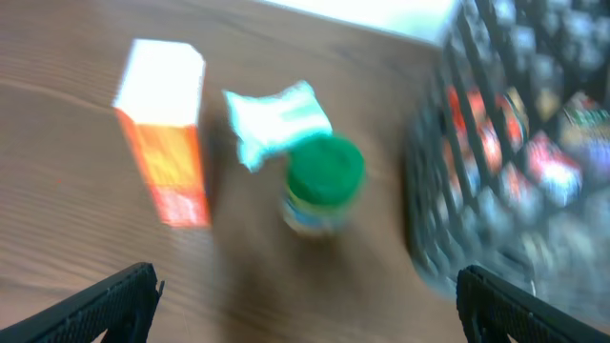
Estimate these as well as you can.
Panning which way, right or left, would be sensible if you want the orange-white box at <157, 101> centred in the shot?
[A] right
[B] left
B

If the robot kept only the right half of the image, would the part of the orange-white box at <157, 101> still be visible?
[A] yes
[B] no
B

